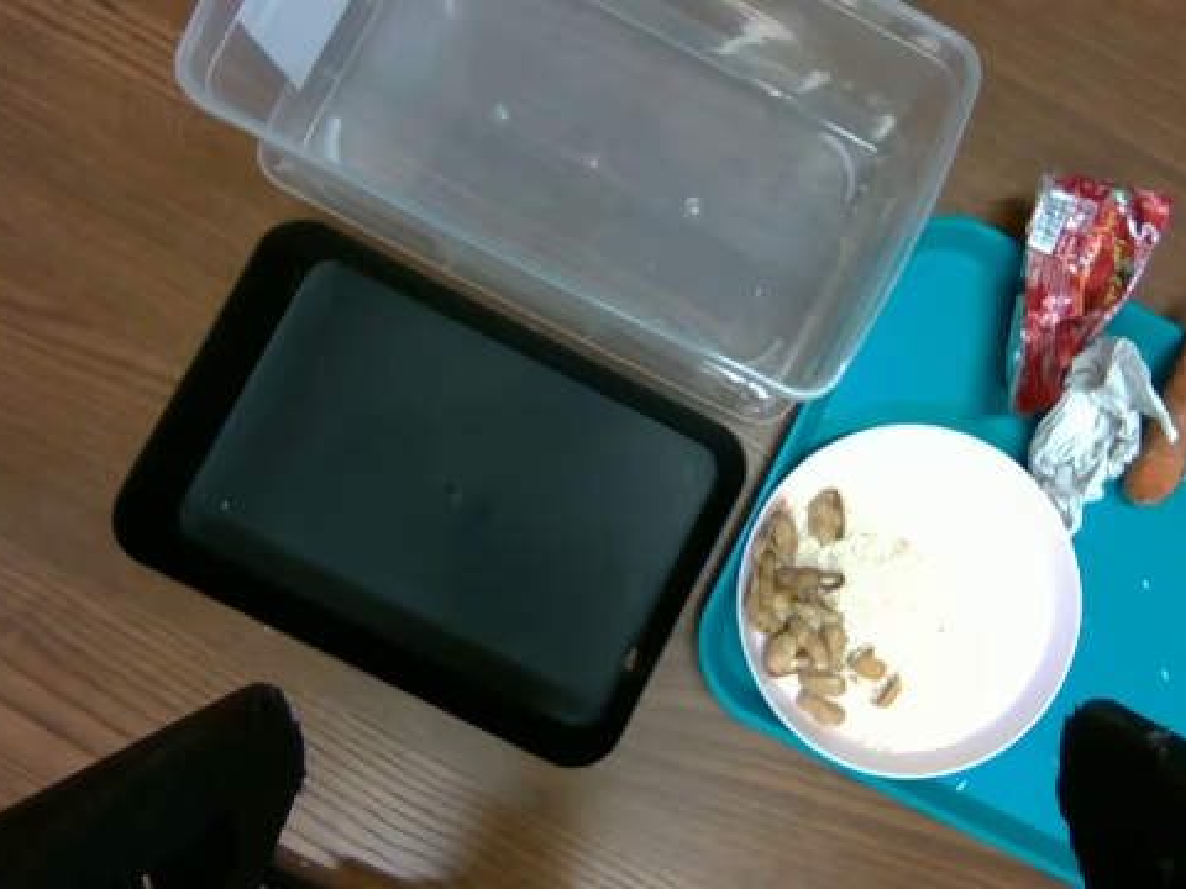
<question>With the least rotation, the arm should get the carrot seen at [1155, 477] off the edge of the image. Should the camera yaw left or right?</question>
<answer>Left.</answer>
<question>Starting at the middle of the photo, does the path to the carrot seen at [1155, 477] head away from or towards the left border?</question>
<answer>Away from.</answer>
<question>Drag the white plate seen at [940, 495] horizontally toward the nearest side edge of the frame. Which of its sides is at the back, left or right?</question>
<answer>Left.</answer>
